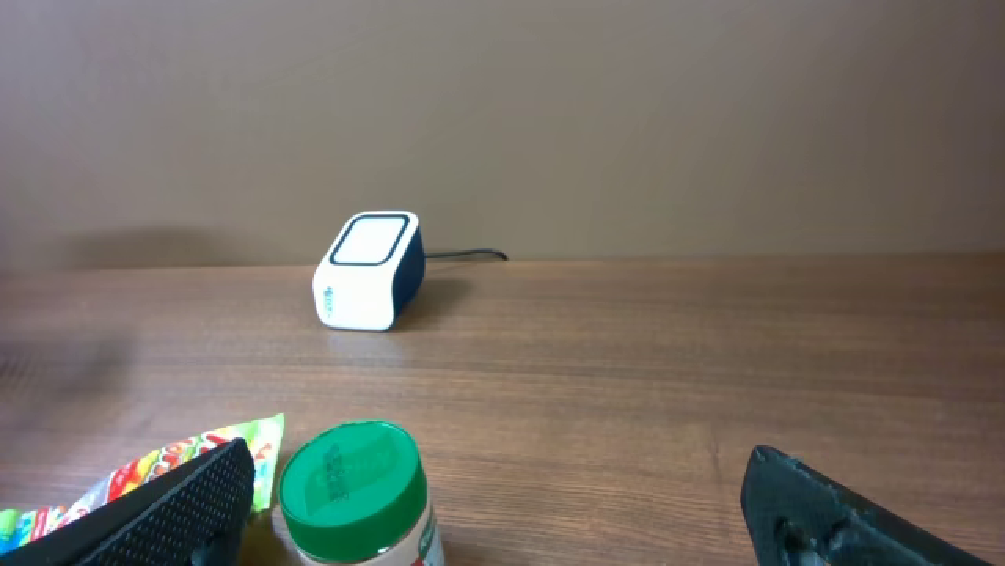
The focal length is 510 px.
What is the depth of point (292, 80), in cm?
59.5
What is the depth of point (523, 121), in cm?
57.1
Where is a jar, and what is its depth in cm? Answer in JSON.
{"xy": [354, 489], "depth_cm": 22.3}
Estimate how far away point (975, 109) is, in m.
0.492
